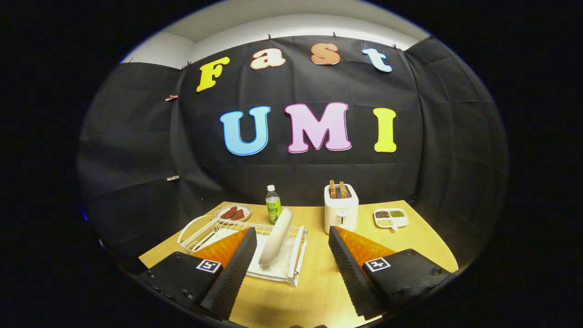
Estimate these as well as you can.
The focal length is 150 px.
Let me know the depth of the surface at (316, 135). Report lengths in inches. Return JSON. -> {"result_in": 29.2}
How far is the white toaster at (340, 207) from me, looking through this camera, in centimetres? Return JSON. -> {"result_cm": 47.2}
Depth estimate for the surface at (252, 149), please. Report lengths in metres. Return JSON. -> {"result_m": 0.786}
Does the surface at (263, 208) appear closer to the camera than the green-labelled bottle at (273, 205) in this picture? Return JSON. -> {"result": false}
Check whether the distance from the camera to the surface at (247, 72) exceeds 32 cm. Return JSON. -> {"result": true}
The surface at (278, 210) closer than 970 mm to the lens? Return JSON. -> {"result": true}
